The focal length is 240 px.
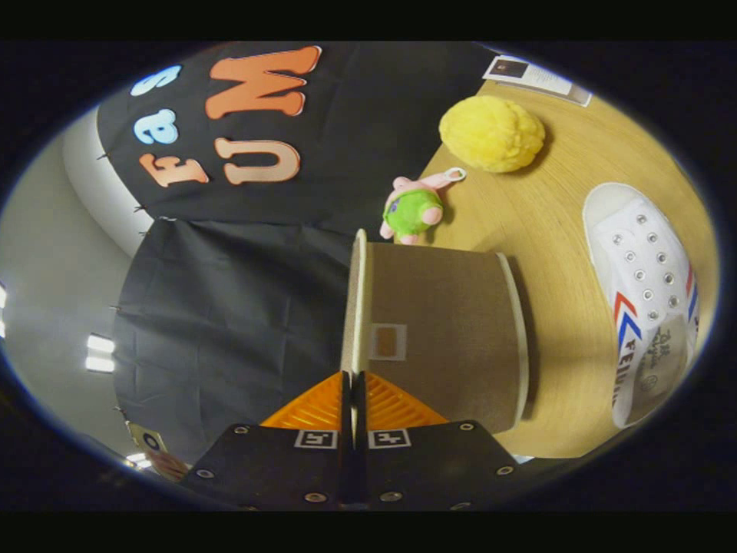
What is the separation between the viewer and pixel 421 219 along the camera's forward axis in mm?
440

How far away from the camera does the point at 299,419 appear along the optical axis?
0.287 ft

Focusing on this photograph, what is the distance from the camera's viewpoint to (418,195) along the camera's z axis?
432 millimetres

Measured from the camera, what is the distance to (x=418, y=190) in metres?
0.434

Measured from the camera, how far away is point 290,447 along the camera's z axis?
0.061 meters

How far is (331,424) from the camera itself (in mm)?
85

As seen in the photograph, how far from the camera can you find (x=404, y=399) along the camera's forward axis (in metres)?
0.105

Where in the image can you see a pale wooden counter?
[547,230]

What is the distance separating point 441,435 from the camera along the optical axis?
6.8cm

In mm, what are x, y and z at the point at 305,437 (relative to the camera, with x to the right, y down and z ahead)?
(-22, 59, 68)

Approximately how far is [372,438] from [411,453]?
1.6cm

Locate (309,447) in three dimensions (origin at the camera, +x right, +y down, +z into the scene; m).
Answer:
(-0.019, 0.060, 0.063)

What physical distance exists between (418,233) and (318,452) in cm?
46.6

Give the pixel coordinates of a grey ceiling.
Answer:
(49, 269)
